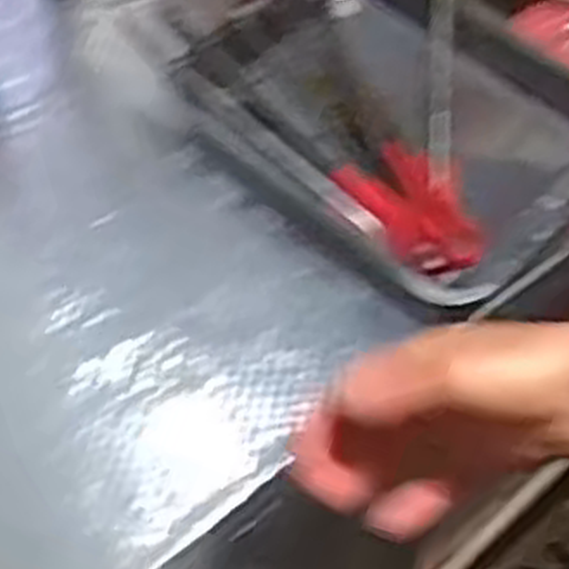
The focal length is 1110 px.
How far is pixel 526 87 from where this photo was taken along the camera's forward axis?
93.8cm

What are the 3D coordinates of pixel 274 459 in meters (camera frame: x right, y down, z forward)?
(-0.007, 0.122, 0.777)

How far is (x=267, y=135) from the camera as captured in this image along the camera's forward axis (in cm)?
90.4

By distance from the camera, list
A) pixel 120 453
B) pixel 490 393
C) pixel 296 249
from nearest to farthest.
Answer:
pixel 490 393 → pixel 120 453 → pixel 296 249

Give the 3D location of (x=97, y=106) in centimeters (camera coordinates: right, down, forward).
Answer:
(-17.1, -16.3, 101.3)

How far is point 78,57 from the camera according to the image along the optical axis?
41.18 inches

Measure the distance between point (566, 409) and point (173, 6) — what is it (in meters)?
0.617

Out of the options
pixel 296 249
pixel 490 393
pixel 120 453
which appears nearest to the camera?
pixel 490 393

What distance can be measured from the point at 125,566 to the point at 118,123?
410 mm

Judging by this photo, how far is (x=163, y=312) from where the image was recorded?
0.862 m

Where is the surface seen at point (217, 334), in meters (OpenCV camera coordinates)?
(-0.052, 0.038, 0.847)

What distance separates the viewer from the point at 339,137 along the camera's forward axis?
0.898m

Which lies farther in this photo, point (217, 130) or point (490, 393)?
point (217, 130)

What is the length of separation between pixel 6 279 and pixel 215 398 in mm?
200

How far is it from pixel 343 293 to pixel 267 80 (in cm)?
20.5

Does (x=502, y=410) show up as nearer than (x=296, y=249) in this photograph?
Yes

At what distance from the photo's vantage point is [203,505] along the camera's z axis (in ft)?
2.490

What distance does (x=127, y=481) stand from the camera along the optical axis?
2.583 feet

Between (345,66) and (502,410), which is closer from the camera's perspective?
(502,410)

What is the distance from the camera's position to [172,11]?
960 mm

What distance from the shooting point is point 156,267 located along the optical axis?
87.8cm

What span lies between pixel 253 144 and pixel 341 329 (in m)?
0.174

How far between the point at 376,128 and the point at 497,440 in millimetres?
466
